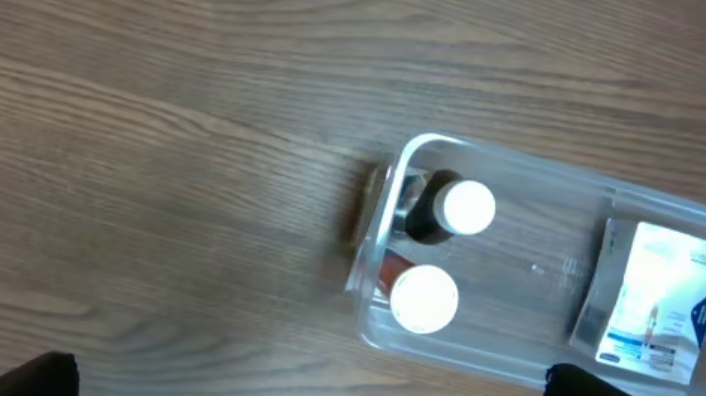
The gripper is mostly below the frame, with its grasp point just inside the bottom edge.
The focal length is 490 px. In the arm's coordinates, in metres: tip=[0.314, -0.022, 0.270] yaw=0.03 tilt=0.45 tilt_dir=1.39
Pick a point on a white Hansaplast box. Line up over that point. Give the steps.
White Hansaplast box: at (640, 329)
Where the gripper would land: (270, 245)
Gap right in the picture ≈ 0.269 m
Gap up in the picture ≈ -0.056 m
Picture right, in the arm's axes = (cos(yaw), sin(yaw)) = (cos(0.03), sin(0.03)) = (1.000, 0.030)
Picture up, in the arm's axes = (-sin(yaw), cos(yaw)) = (-0.030, 1.000)
Move = gap right × picture right + gap up × picture up = 0.269 × (1.000, 0.030) + (-0.056) × (-0.030, 1.000) = (0.271, -0.048) m
New position = tip + move = (0.314, -0.022) + (0.271, -0.048) = (0.585, -0.070) m
Distance to move = √(0.271² + (-0.048)²) = 0.275 m
Lined up already (within 0.02 m)? 0.275 ≥ 0.02, so no
